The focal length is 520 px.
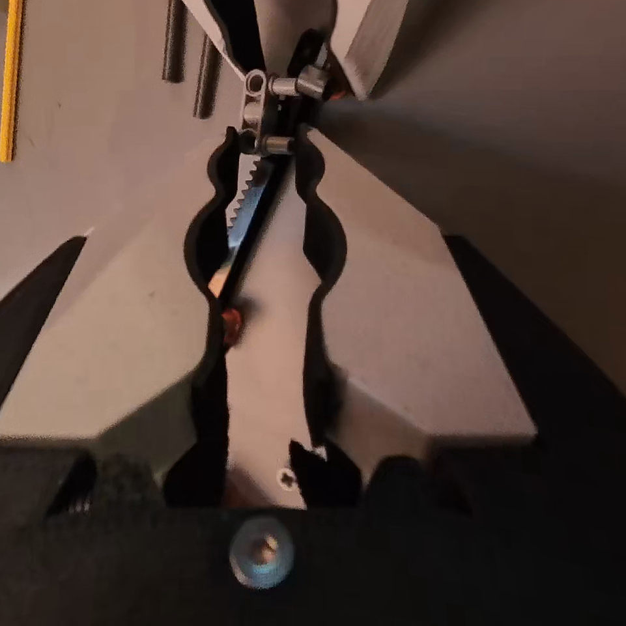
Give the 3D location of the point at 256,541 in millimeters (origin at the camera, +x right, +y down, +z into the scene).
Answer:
(-6, 21, 58)

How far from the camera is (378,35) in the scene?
0.108m

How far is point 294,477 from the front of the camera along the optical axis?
0.178 m

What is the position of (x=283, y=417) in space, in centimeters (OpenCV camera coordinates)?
(-1.0, 2.9, 17.8)

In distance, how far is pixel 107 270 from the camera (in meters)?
0.085

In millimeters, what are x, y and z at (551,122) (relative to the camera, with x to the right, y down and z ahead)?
(56, -47, 122)

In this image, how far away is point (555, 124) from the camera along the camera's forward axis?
122 millimetres

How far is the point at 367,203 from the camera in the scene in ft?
0.332

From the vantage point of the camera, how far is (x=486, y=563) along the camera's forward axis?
0.187ft

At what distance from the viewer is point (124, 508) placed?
60mm

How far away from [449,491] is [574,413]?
0.019 m

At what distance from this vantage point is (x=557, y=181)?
0.414 feet

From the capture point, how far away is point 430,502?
0.068 metres
